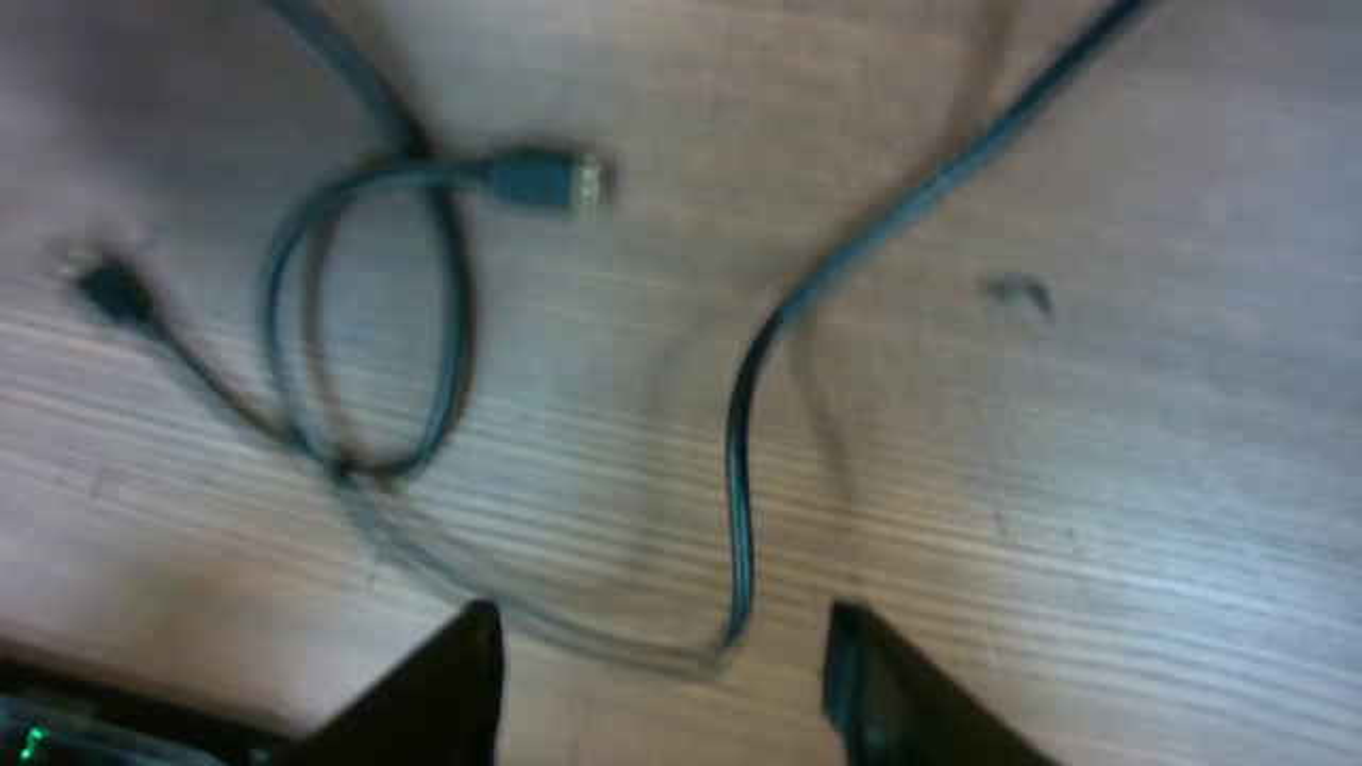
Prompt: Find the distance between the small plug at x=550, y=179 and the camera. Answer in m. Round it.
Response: roughly 0.18 m

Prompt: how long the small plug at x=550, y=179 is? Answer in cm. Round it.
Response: roughly 3 cm

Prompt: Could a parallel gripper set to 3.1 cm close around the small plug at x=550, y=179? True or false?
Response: true

